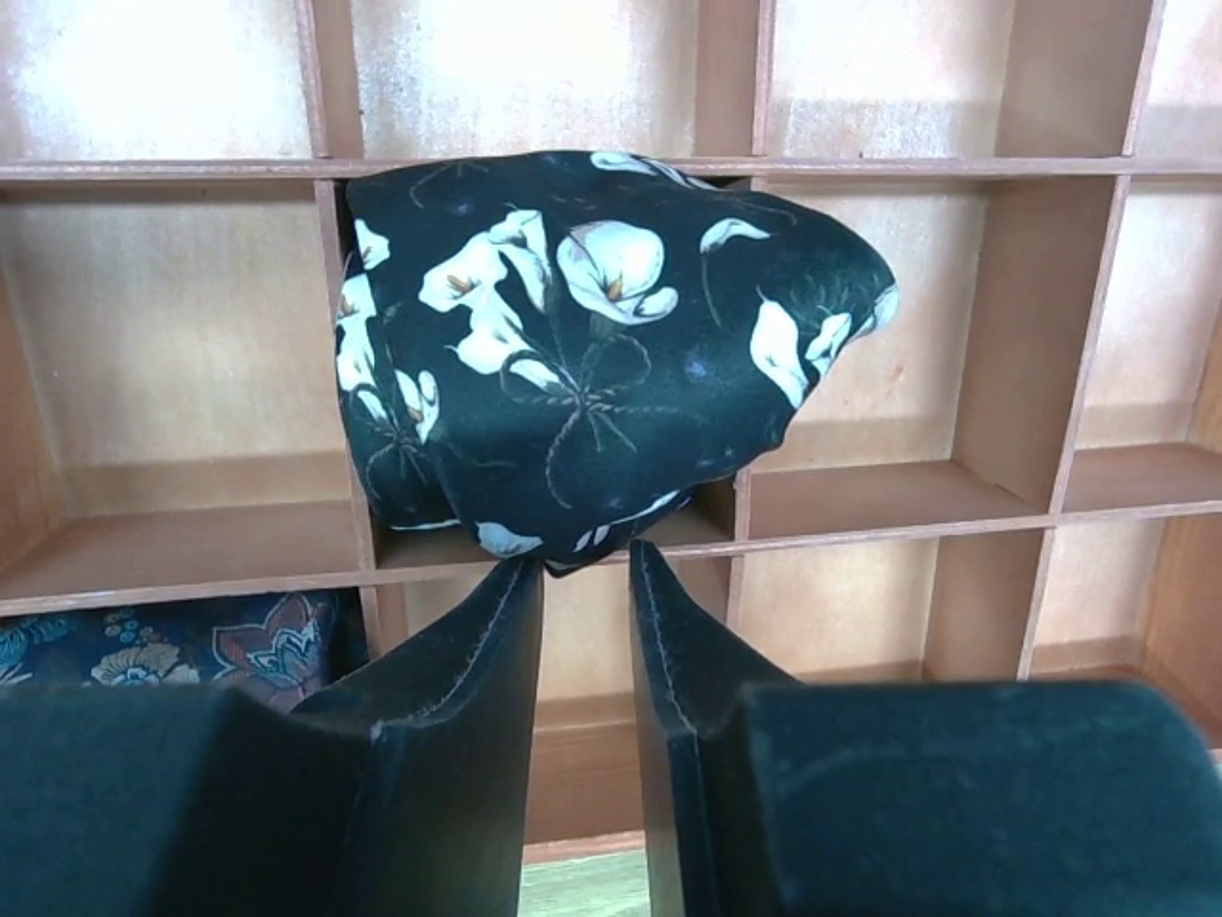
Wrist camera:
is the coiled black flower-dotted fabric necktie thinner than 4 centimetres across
nope
